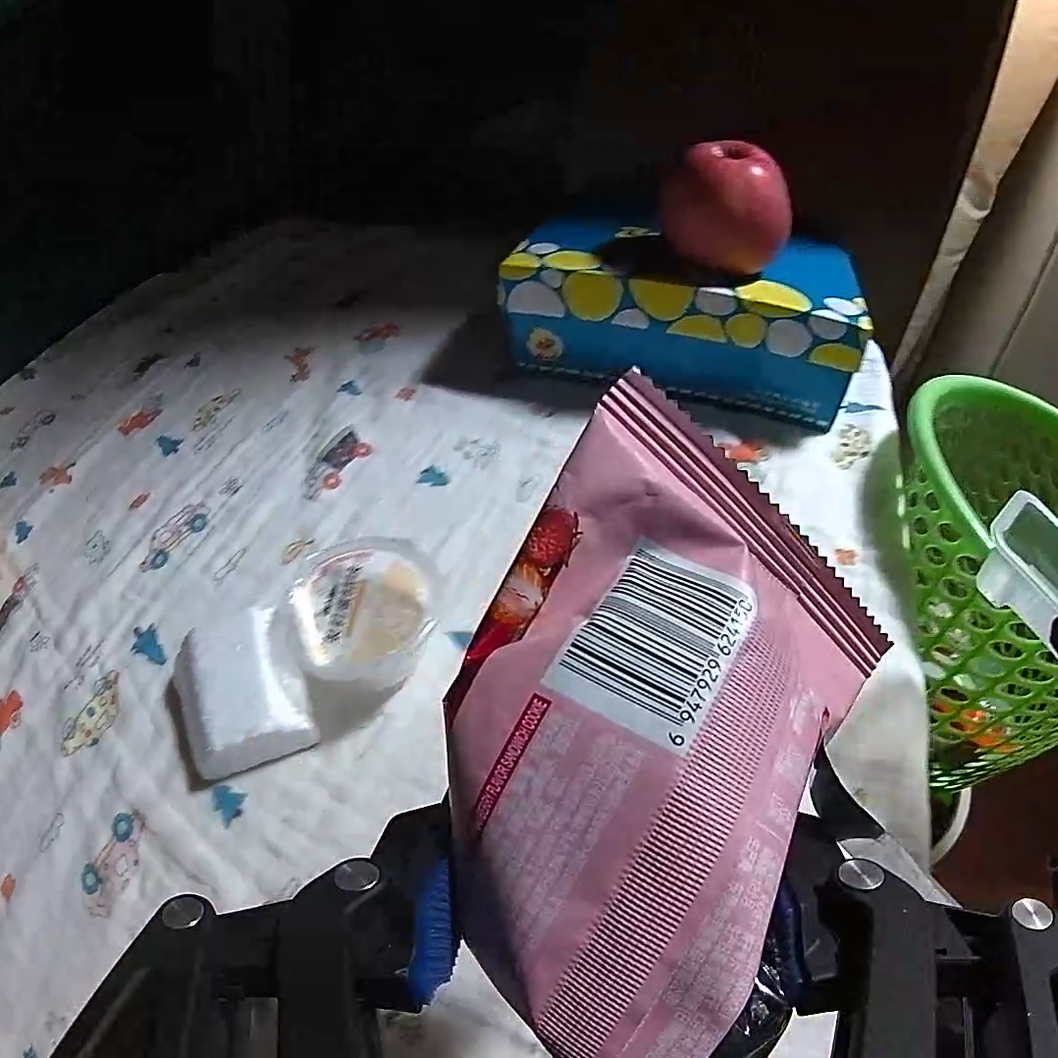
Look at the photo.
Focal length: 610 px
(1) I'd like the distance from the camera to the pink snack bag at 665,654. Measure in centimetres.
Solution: Approx. 8.7 centimetres.
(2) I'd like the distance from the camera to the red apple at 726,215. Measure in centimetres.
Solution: Approx. 27.3 centimetres.
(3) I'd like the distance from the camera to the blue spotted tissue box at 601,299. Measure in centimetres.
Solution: Approx. 31.9 centimetres.
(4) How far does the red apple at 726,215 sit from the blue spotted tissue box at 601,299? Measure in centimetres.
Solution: Approx. 8.9 centimetres.
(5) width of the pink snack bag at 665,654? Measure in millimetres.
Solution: Approx. 56 millimetres.
